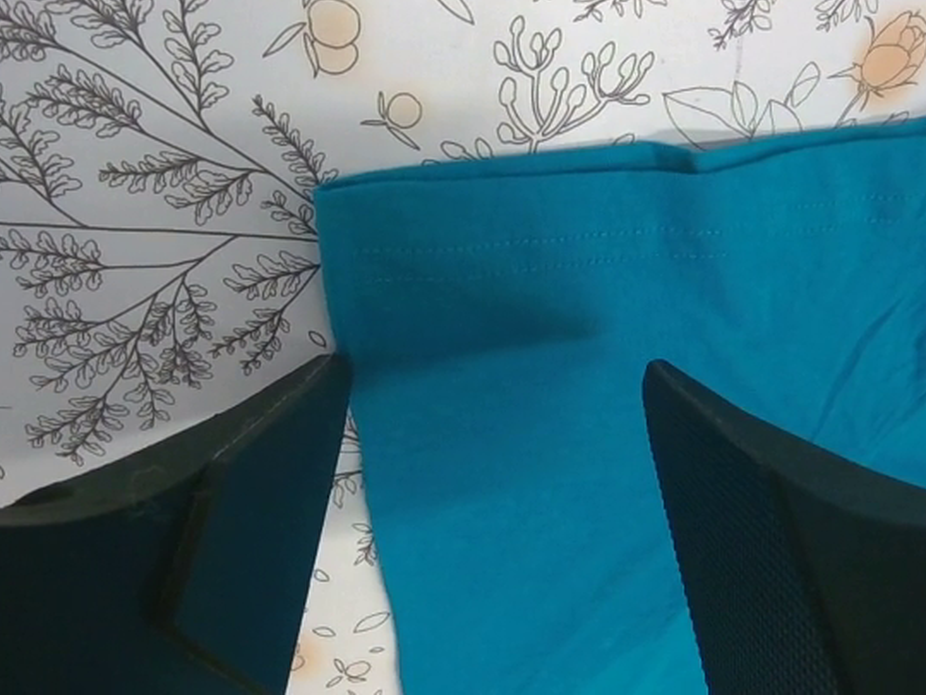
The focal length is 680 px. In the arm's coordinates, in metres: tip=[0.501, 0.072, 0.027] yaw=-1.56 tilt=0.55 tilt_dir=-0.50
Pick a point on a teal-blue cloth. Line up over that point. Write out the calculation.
Teal-blue cloth: at (805, 270)
Spot straight below the gripper: (476, 348)
Error right in the image ≈ 0.087 m
Error up in the image ≈ 0.011 m
Image right, in the arm's axes = (cos(yaw), sin(yaw)) = (cos(-1.56), sin(-1.56)) = (0.011, -1.000)
Image up, in the arm's axes = (-sin(yaw), cos(yaw)) = (1.000, 0.011)
Move = error right · image right + error up · image up = 0.087 · (0.011, -1.000) + 0.011 · (1.000, 0.011) = (0.012, -0.087) m
Goal = tip + move = (0.501, 0.072) + (0.012, -0.087) = (0.513, -0.015) m
Distance to move = √(0.012² + (-0.087)²) = 0.088 m
Lined up before moving (within 0.02 m)? 0.088 ≥ 0.02, so no
